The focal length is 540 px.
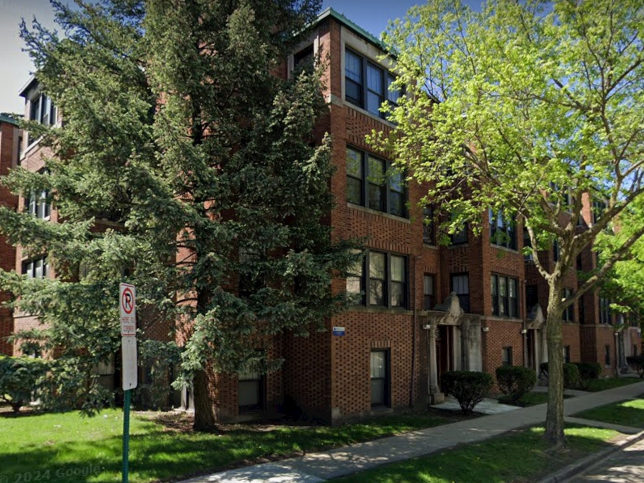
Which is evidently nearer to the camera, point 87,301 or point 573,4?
point 87,301

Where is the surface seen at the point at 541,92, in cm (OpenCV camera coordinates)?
(467, -318, 1148)

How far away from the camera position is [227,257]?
10.9 meters

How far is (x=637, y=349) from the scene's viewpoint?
4190cm

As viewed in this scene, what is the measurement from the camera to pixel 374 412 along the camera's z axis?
14505 mm

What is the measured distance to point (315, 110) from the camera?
12078 mm

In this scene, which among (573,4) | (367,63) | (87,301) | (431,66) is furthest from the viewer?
(367,63)

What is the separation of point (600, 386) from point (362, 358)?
55.9ft

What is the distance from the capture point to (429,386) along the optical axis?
56.2 ft

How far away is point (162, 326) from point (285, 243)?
6126 millimetres

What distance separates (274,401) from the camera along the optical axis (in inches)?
554

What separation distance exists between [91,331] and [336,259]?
4858 millimetres

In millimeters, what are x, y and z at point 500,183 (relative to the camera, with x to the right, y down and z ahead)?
(4071, -1333, 12304)

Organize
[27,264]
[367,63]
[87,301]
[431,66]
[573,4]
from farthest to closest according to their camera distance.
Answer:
1. [27,264]
2. [367,63]
3. [431,66]
4. [573,4]
5. [87,301]

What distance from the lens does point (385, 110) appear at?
13443mm

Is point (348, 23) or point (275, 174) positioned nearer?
point (275, 174)

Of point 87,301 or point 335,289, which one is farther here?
point 335,289

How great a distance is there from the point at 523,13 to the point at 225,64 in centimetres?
674

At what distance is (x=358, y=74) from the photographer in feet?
51.2

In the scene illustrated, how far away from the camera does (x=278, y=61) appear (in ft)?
41.2

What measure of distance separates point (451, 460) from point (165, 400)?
24.7 ft

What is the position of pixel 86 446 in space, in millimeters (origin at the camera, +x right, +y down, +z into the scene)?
(-4224, 3664, 9617)

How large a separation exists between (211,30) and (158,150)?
2.99 metres
